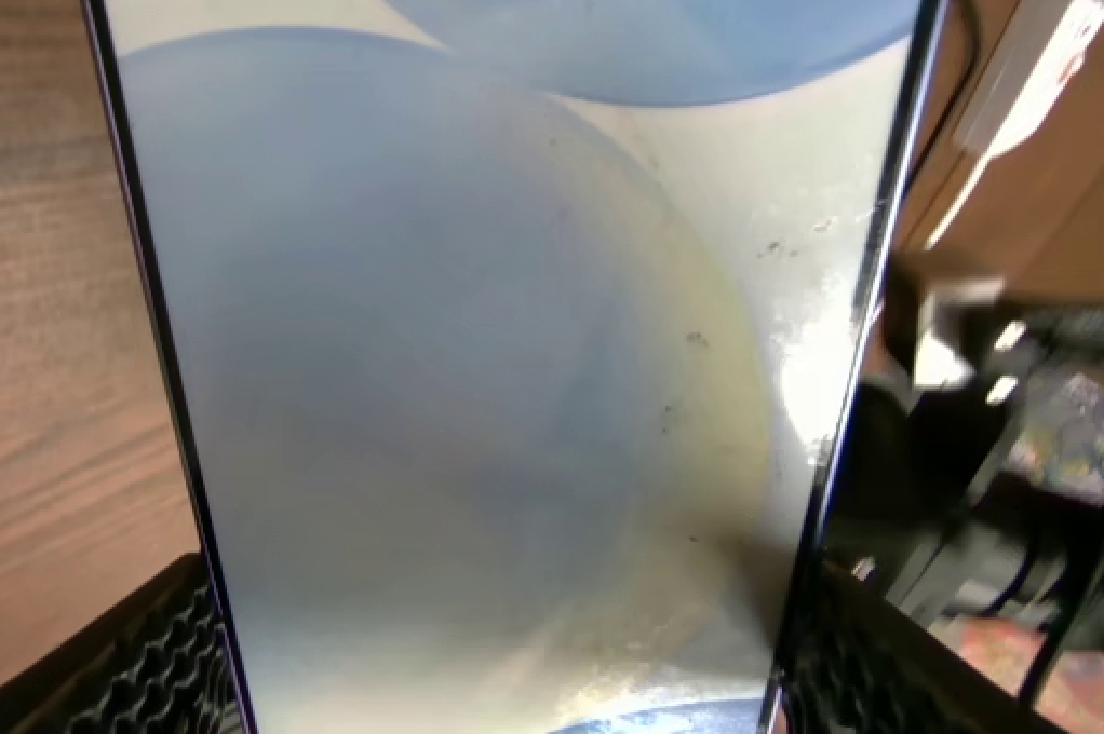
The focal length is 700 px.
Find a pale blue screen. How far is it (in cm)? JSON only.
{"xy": [476, 368], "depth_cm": 7.6}
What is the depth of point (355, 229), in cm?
7.0
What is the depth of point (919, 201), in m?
0.47
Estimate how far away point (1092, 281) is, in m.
0.73
